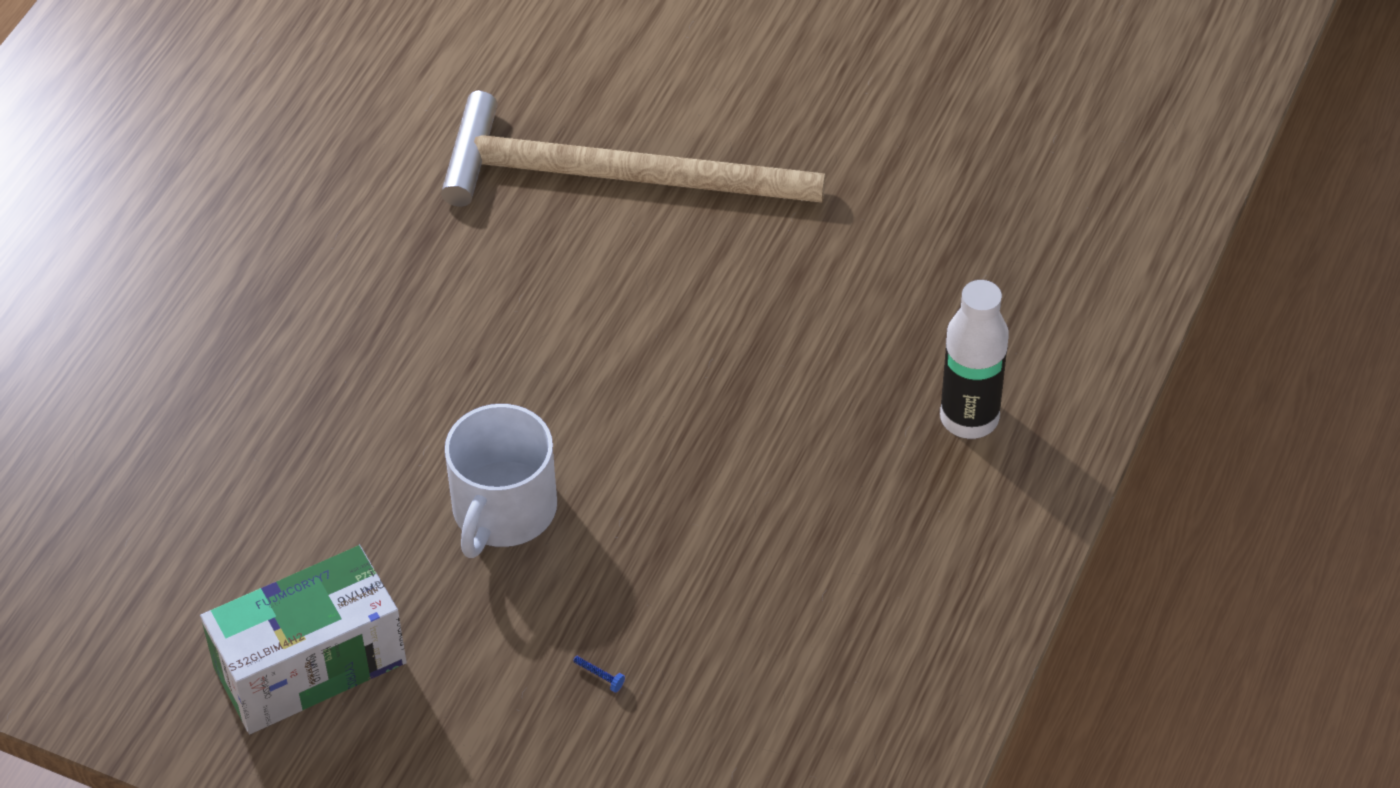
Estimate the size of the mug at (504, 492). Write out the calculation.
Actual span ≈ 11.0 cm
Opposite edges: (493, 404), (511, 545)
Span in the image = √((511 - 493)² + (545 - 404)²) = 142 px
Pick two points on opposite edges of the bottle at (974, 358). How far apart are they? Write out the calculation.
Actual span ≈ 4.6 cm
Opposite edges: (945, 356), (1005, 362)
Span in the image = √((1005 - 945)² + (362 - 356)²) = 60 px
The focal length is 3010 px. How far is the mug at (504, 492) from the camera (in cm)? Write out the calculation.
Distance = focal length × actual span / span in the image = 3010 × 11.0 / 142 = 233.2 cm
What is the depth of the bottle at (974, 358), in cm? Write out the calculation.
Distance = focal length × actual span / span in the image = 3010 × 4.6 / 60 = 230.8 cm
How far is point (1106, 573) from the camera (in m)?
3.22
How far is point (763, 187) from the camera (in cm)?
253.9
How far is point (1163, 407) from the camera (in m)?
3.35
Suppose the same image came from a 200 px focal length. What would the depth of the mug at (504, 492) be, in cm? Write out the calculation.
Distance = focal length × actual span / span in the image = 200 × 11.0 / 142 = 15.5 cm
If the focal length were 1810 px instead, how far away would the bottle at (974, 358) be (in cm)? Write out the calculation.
Distance = focal length × actual span / span in the image = 1810 × 4.6 / 60 = 138.8 cm
